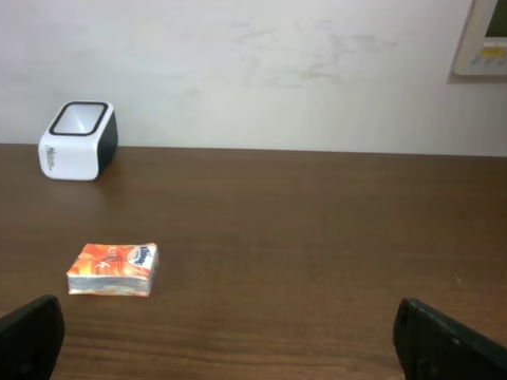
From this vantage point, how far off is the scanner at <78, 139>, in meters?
0.492 meters
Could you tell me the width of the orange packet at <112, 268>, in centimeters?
4.7 centimeters
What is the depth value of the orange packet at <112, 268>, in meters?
0.310 meters
